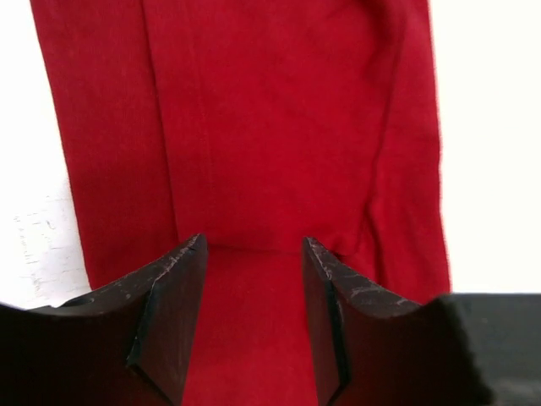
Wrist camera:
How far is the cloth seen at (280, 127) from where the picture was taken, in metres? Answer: 0.207 metres, roughly.
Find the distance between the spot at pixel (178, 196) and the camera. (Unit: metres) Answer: I'd estimate 0.192 metres.
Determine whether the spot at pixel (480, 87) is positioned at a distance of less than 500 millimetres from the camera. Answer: Yep.
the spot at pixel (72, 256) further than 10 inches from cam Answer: Nope.
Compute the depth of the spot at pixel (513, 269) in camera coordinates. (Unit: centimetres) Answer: It's roughly 26.8 centimetres from the lens.
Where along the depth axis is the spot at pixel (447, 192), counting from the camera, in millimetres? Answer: 249 millimetres, roughly.
